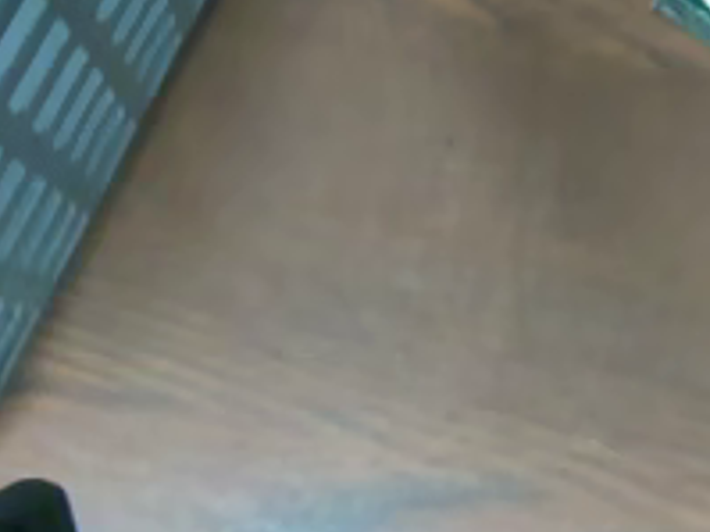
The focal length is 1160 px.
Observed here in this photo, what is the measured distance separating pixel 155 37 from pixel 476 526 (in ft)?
0.713

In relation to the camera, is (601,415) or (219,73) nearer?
(601,415)

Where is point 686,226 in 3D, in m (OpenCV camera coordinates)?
(0.138, -0.015, 0.471)

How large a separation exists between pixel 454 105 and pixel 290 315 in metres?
0.108

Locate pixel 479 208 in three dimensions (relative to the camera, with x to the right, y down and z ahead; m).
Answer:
(0.052, -0.023, 0.479)

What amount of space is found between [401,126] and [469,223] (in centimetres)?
4.9

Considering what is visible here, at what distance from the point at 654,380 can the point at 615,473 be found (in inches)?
1.56

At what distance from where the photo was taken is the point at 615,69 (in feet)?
1.583

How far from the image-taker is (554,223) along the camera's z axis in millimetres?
476

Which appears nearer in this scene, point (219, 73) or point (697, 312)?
point (697, 312)

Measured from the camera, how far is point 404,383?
472mm

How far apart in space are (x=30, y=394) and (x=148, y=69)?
13.5 centimetres

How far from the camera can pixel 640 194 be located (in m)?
0.474

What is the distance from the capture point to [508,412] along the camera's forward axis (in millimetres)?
467

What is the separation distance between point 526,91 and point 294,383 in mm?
151

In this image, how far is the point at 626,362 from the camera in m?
0.465

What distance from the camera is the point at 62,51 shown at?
1.116 feet

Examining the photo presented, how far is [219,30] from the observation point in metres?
0.499

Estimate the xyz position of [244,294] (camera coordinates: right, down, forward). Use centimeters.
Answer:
(-4.0, 1.0, 48.3)

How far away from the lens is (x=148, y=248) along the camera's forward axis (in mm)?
489
